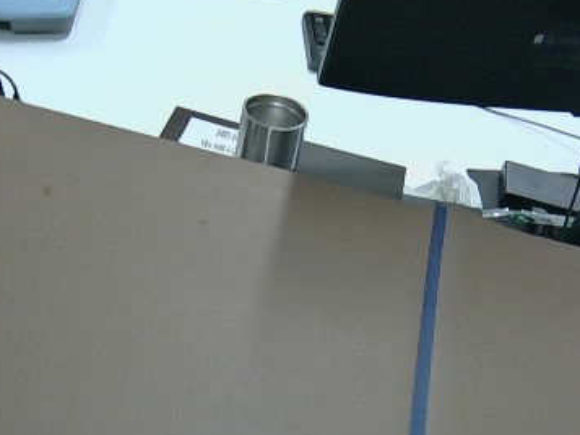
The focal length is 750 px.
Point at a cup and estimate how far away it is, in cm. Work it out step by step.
Position in the image: (275, 120)
Edge pixels: (241, 123), (302, 137)
Span in the image = √((302 − 241)² + (137 − 123)²) = 63 px
Physical span ≈ 5.3 cm
Distance from the camera = focal length × physical span / span in the image = 750 × 5.3 / 63 = 63.1 cm
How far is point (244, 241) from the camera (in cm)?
54.7
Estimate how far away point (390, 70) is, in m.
0.637
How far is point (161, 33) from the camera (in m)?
0.928
